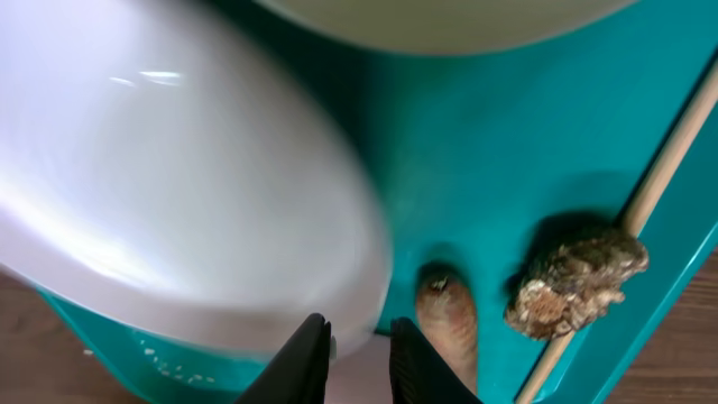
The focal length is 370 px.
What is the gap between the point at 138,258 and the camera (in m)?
0.159

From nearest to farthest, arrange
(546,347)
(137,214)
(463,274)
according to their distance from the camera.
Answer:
(137,214), (463,274), (546,347)

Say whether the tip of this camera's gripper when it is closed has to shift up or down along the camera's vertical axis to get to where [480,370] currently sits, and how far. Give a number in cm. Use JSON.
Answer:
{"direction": "down", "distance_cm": 6.7}

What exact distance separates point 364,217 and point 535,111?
0.073 meters

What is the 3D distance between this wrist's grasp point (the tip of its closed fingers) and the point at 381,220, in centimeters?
6.5

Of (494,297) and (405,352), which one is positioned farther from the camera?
(494,297)

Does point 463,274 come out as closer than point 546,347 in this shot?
Yes

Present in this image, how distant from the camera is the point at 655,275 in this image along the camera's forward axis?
0.149 meters

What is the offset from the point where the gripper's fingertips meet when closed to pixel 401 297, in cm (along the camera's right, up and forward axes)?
(2.1, -1.4, 8.8)

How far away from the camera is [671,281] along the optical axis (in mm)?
143

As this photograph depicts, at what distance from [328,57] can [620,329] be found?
0.178 metres

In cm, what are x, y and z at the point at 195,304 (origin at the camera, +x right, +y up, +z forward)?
(-7.9, -4.9, 17.3)

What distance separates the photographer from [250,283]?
164mm

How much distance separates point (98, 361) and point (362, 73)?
0.304 m

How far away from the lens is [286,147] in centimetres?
12.9

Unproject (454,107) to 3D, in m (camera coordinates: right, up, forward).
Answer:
(0.032, 0.033, 0.125)

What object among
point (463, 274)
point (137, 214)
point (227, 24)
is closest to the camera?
point (227, 24)

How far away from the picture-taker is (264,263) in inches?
6.18

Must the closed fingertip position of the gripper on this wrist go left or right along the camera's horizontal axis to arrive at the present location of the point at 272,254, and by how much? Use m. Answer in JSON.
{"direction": "left", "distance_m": 0.036}

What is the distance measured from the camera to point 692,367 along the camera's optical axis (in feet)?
0.683

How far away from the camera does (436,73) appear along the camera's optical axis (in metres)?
0.118

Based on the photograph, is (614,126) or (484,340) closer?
(614,126)

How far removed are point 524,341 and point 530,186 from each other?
0.102 meters

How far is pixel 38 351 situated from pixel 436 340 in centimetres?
30.6

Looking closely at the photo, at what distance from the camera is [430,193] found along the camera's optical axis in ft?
0.480

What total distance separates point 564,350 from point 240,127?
20.0cm

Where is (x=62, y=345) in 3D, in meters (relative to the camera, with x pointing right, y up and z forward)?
(-0.220, -0.105, 0.266)
